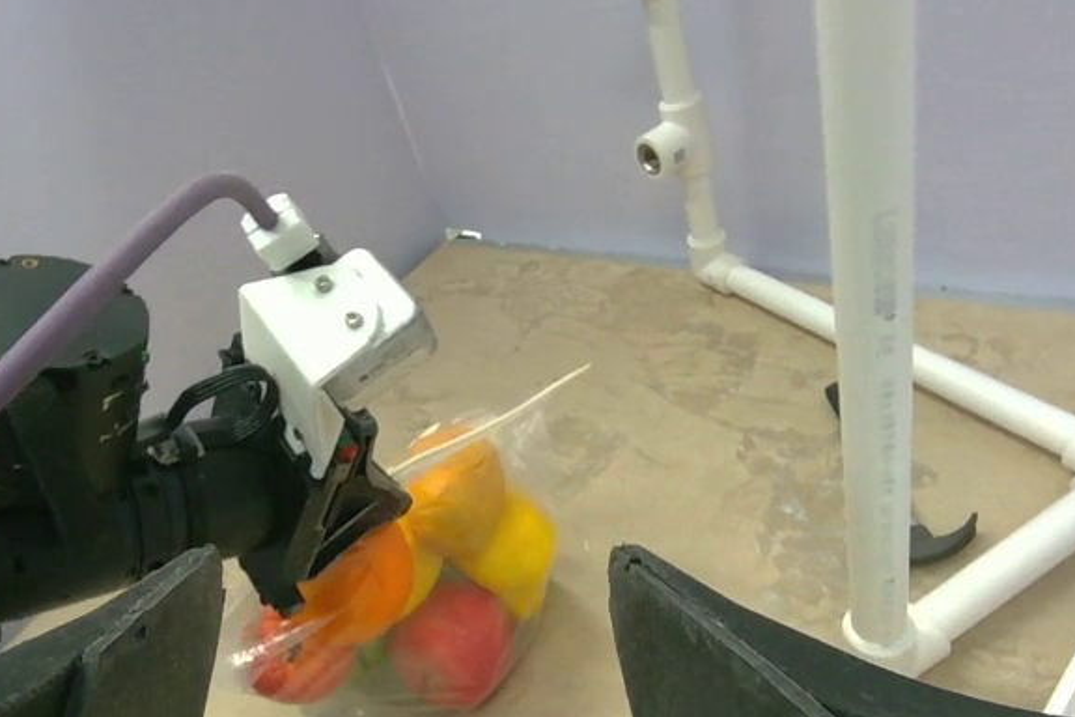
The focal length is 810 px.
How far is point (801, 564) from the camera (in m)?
0.51
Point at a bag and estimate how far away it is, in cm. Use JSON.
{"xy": [402, 643], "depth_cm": 46.3}
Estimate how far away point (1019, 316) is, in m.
0.59
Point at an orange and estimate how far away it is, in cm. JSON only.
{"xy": [458, 492], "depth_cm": 45.2}
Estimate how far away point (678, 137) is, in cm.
64.2
